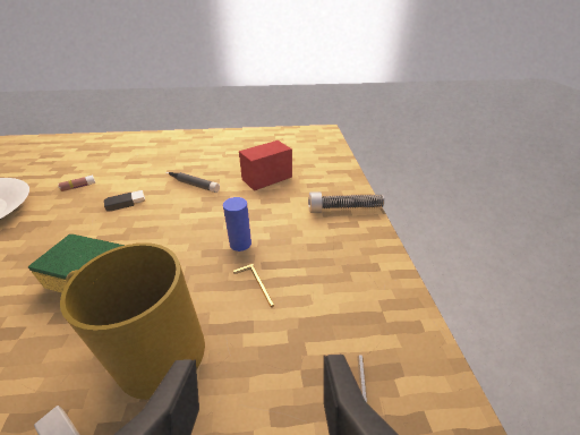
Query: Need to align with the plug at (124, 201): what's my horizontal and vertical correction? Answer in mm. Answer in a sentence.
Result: I'd say 227 mm to the left and 34 mm up.
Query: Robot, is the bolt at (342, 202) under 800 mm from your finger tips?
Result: yes
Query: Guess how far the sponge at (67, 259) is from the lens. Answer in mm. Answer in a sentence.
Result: The sponge at (67, 259) sits about 323 mm away.
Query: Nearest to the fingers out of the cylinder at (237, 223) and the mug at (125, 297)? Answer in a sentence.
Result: It's the mug.
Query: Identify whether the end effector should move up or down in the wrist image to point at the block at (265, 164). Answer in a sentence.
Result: Move up in the image.
